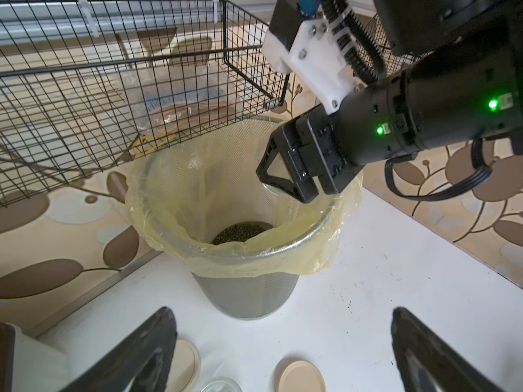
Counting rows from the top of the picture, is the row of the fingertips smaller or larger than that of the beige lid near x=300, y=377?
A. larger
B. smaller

B.

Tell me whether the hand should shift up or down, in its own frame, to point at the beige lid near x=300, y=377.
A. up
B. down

B.

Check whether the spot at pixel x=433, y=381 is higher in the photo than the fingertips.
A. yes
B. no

B.

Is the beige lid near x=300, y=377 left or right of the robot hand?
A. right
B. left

A.

